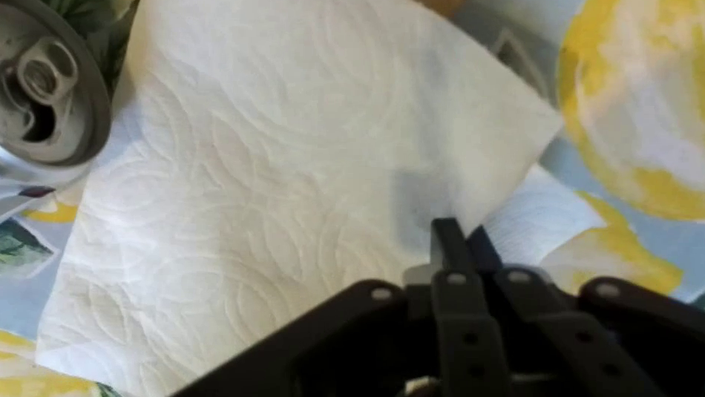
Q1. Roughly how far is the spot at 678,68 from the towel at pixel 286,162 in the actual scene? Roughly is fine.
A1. ~12 cm

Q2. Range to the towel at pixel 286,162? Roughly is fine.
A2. ~17 cm

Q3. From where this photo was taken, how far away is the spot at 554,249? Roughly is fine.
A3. ~18 cm

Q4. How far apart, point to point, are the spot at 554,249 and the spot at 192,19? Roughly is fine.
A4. ~14 cm

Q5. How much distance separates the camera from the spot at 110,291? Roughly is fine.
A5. ~20 cm

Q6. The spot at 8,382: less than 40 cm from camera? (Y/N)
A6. Y

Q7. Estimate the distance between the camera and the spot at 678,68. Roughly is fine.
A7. ~15 cm

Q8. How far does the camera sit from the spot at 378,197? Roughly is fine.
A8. ~17 cm

